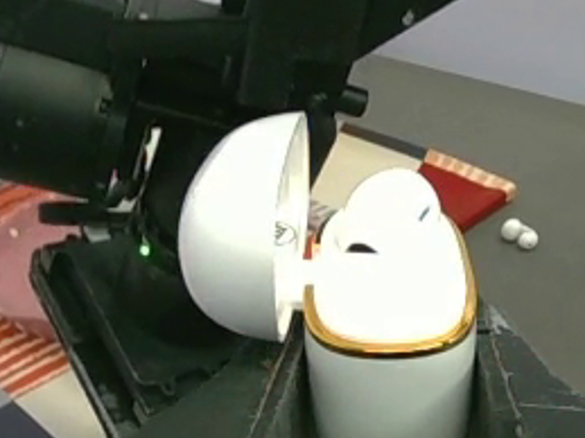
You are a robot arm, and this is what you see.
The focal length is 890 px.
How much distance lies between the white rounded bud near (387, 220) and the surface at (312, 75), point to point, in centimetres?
approx 14.6 cm

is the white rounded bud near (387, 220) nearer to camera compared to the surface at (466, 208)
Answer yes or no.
Yes.

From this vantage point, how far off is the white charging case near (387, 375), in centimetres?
About 10.4 cm from the camera.

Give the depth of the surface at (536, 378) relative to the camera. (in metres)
Somewhere near 0.106 m.

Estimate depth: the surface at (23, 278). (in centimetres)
The surface at (23, 278) sits about 62.3 cm away.

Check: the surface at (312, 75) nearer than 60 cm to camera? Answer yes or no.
Yes.

